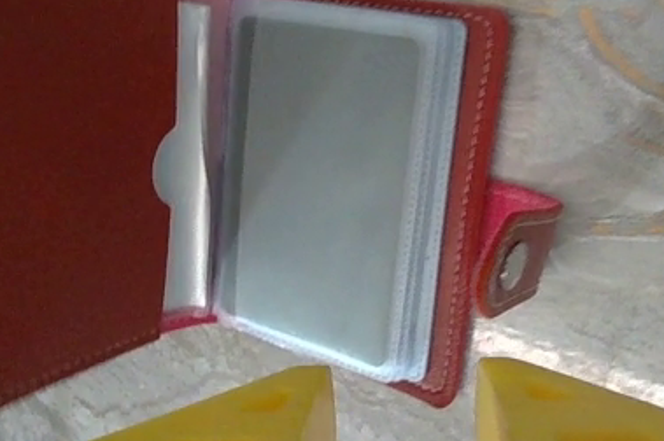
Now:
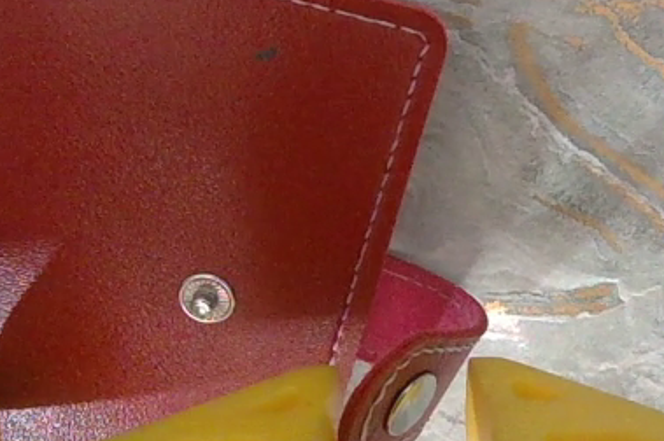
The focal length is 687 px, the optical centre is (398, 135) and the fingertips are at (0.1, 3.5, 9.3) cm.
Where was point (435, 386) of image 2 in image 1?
[526, 253]
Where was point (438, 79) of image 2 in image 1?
[512, 54]
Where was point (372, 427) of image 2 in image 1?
[494, 284]
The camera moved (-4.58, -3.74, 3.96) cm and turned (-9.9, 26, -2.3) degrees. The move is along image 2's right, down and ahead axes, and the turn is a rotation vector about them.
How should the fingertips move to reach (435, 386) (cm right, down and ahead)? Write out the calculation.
In image 1: (526, 253)
Lens distortion: small
Corrected for the turn = (526, 253) rotated by (9.9, -26, 2.3) degrees = (205, 131)
Disparity in y = 131 - 386 = -255 px
Pixels from centre = 131 - 135 = -4 px
Depth = (focal length × move down - pixels from centre × move ahead) / disparity = (687 × (-3.74) - (-4) × 3.96) / (-255) = (-2569.38 - (-15.84)) / (-255) = -2553.54 / (-255) = 10.0 cm
Right of the camera = (x - centre x) × depth / focal length = (435 - 398) × 10.0 / 687 = 0.5 cm
Down from the camera = (y - centre y) × depth / focal length = (386 - 135) × 10.0 / 687 = 3.7 cm
From the fingertips = (right, down, depth) - fingertips = (0.5, 3.7, 10.0) - (0.1, 3.5, 9.3) = (0.4, 0.2, 0.7) cm
Would closing now pinch that exact spot? maybe
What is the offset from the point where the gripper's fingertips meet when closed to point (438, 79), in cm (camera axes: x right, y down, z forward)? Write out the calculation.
In image 1: (512, 54)
Lens distortion: small
Corrected for the turn = (512, 54) rotated by (9.9, -26, 2.3) degrees = (197, -78)
Disparity in x = 197 - 438 = -241 px
Pixels from centre = 197 - 398 = -201 px
Depth = (focal length × move right - pixels from centre × move ahead) / disparity = (687 × (-4.58) - (-201) × 3.96) / (-241) = (-3146.46 - (-795.96)) / (-241) = -2350.5 / (-241) = 9.8 cm
Right of the camera = (x - centre x) × depth / focal length = (438 - 398) × 9.8 / 687 = 0.6 cm
Down from the camera = (y - centre y) × depth / focal length = (79 - 135) × 9.8 / 687 = -0.8 cm
From the fingertips = (right, down, depth) - fingertips = (0.6, -0.8, 9.8) - (0.1, 3.5, 9.3) = (0.5, -4.3, 0.5) cm
Would closing now pinch that exact spot? no
